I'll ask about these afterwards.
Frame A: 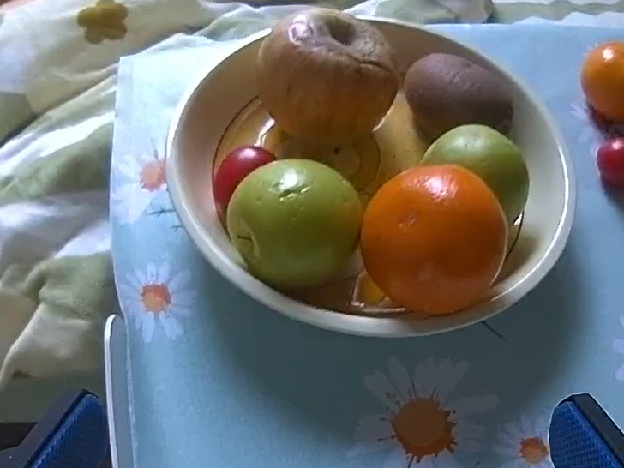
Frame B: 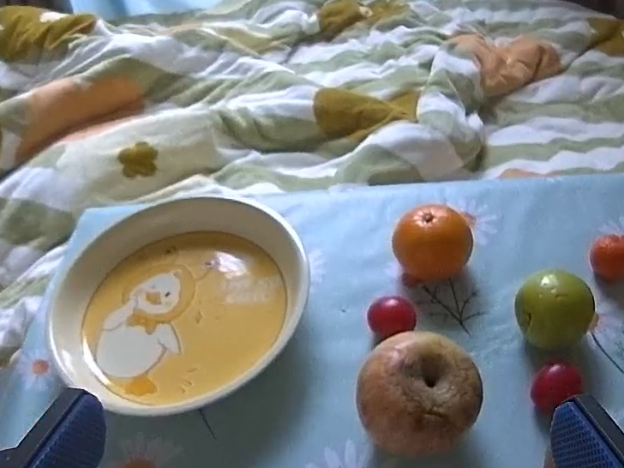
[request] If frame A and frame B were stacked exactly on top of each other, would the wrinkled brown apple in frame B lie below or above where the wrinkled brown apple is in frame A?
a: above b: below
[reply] b
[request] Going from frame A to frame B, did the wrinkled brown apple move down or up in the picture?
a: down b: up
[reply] a
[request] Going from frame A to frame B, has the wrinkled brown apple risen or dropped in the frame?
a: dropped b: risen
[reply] a
